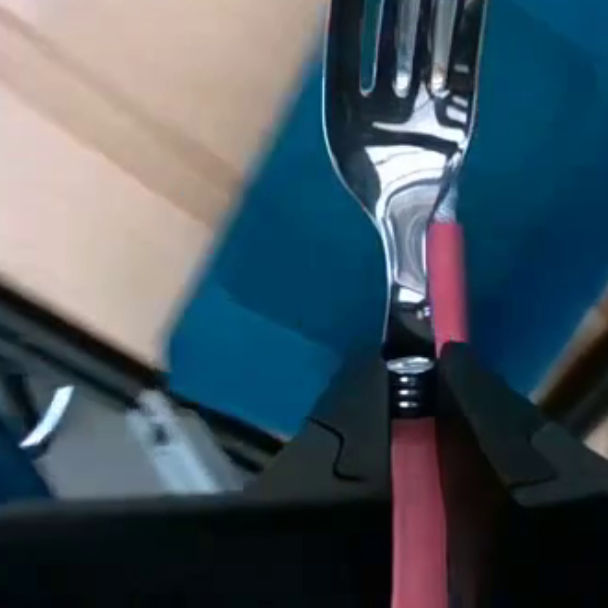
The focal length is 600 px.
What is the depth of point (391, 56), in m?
0.10
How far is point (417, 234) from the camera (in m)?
0.10
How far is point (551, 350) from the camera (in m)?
0.21
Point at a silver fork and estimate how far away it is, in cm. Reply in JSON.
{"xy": [400, 93], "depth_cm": 10.3}
